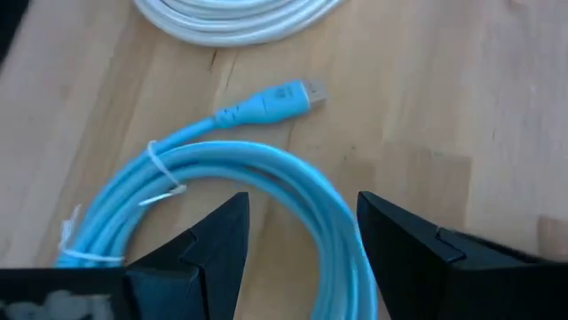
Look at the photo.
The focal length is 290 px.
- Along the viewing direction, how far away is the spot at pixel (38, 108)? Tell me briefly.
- That's 6.6 inches.
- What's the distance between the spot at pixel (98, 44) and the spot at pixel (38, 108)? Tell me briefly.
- About 2.0 inches, straight-line.
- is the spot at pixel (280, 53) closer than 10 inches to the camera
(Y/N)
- Y
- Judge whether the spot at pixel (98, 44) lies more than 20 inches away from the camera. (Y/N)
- N
